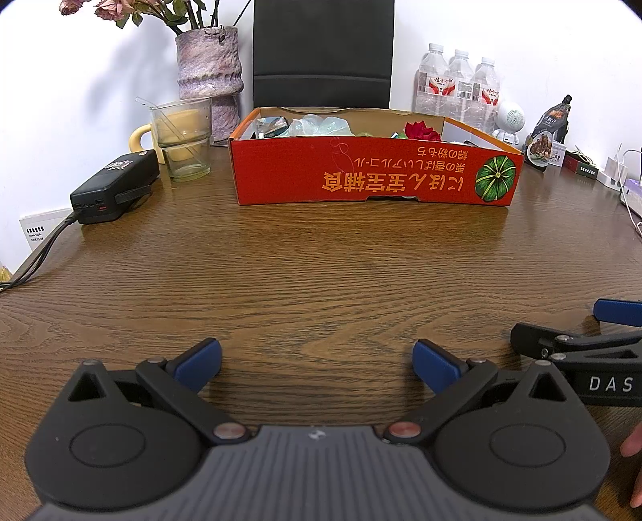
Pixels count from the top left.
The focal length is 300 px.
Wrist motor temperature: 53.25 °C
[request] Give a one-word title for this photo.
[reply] Tabletop
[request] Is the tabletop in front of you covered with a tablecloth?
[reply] No, the wooden tabletop is bare.
[request] Using depth, how far is point (x=330, y=288) from point (x=378, y=150), in centimeters? Roughly is fine.
[reply] 15
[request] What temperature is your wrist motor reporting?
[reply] 53.25 °C
[request] At what distance from the camera does the red cardboard box at pixel (x=373, y=176) appear, in centimeters? Roughly is fine.
[reply] 29
[request] Please determine how far apart the red cardboard box at pixel (x=373, y=176) and the mottled purple ceramic vase at pixel (x=210, y=64) are. Use centimeters. Roughly is fine.
[reply] 40
[request] From the camera's point of view, is the mottled purple ceramic vase at pixel (x=210, y=64) more than 18 centimetres away?
[reply] Yes
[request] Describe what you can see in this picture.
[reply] A black gripper with blue-padded tips faces a wooden table holding a red cardboard box of odds and ends, a vase of flowers, a glass, a yellow mug and some water bottles, with a black chair behind.
